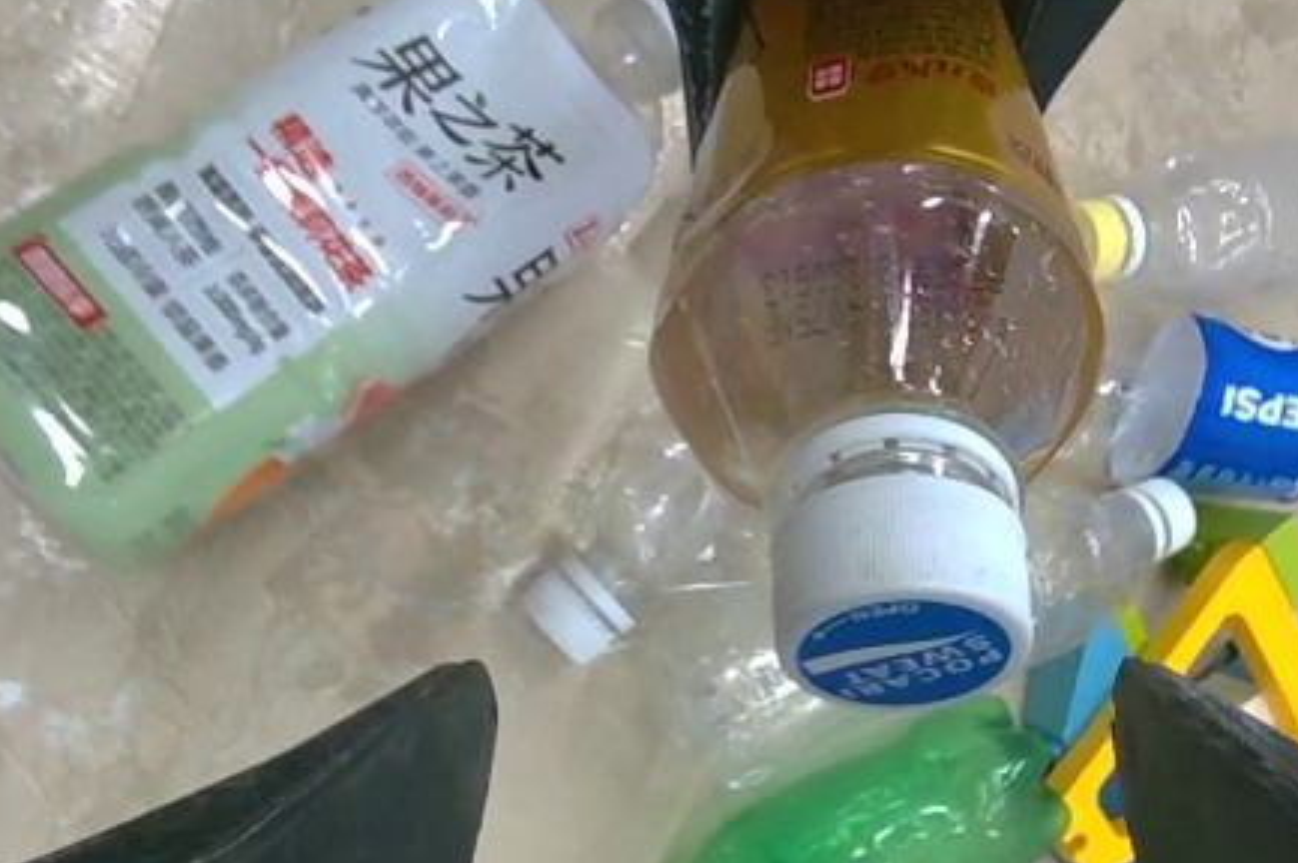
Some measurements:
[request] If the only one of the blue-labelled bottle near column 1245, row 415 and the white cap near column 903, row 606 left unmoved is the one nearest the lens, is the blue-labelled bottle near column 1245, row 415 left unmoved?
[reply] no
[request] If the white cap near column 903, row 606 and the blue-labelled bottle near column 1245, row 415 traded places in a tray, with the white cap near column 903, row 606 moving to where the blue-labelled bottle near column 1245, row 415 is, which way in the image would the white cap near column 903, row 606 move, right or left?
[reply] right
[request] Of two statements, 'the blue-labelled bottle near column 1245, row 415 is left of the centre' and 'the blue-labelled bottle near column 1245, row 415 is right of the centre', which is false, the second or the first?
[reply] the first
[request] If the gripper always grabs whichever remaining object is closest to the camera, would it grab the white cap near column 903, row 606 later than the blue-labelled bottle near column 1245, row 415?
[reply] no
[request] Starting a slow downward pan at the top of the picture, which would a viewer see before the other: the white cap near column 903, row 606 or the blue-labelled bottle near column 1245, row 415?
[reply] the blue-labelled bottle
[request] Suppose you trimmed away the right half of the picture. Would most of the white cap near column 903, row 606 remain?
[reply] no
